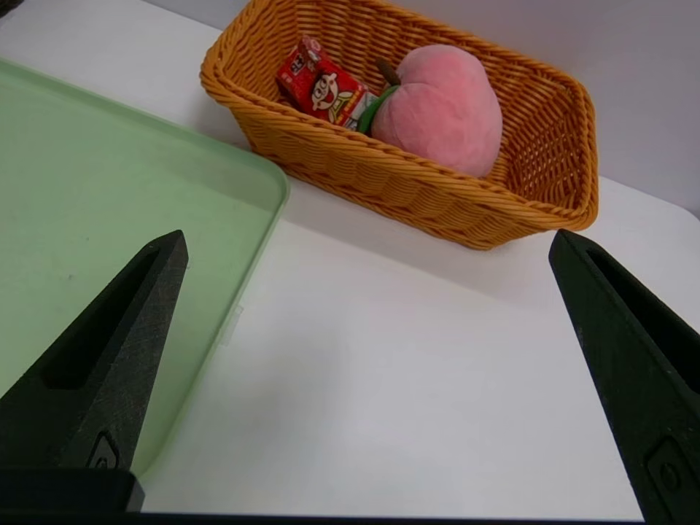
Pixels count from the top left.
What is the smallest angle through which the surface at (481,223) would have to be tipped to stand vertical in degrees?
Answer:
24 degrees
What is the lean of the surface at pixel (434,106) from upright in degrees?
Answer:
57 degrees
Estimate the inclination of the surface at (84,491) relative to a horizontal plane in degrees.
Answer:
21 degrees
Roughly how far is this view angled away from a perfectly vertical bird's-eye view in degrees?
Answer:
37 degrees
